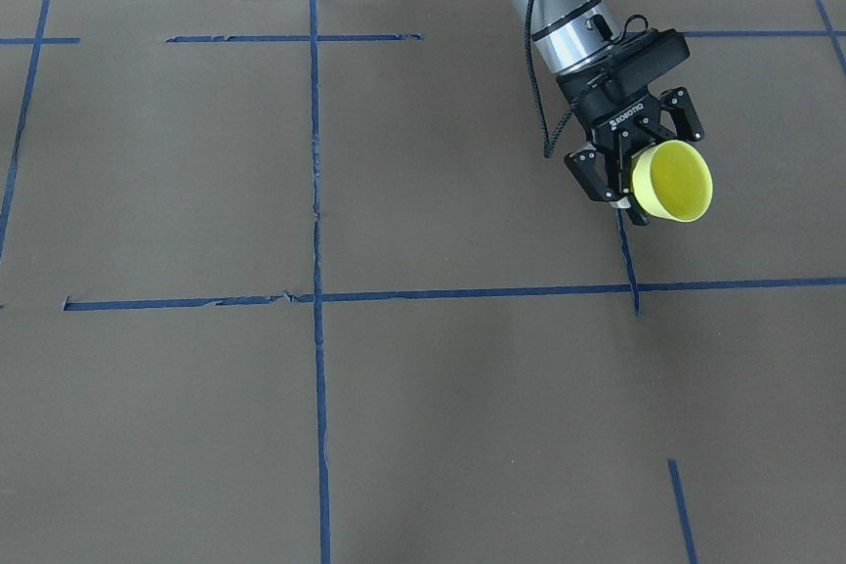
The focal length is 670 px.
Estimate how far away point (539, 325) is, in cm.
83.7
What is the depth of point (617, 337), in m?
0.83
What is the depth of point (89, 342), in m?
0.80
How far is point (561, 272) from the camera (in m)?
0.86
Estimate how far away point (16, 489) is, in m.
0.73
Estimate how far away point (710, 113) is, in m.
0.97
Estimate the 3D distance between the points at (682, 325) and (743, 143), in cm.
30.2
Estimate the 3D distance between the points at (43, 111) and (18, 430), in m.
0.42
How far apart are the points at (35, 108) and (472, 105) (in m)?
0.61
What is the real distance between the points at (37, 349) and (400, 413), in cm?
43.2
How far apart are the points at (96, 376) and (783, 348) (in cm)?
83.5
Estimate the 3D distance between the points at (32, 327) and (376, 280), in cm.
41.7
